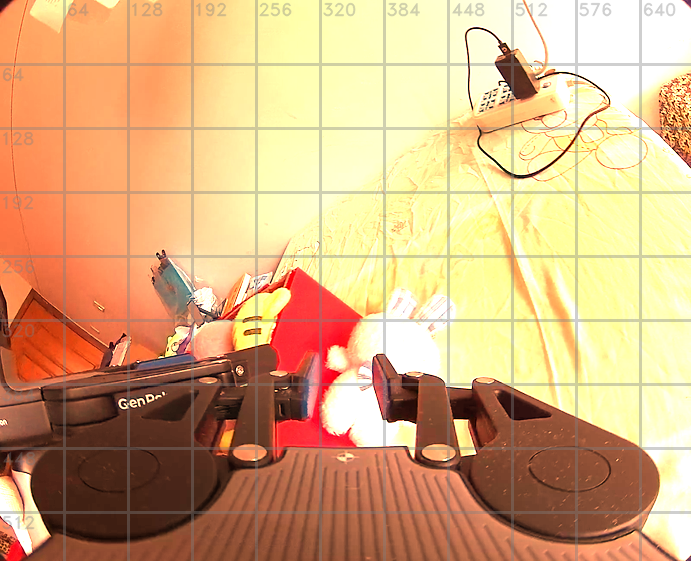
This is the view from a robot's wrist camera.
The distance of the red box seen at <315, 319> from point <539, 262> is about 216mm.
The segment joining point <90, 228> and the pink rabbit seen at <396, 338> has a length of 1333mm.
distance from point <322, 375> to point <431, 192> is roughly 323mm
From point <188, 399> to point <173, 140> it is 813mm.
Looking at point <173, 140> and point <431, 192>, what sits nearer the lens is point <431, 192>.
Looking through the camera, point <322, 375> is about 281mm away.
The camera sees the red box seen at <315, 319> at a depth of 303mm.
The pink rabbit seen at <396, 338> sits 248mm from the camera.
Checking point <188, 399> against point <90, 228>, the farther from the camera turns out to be point <90, 228>.
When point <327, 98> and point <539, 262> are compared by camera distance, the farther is point <327, 98>.
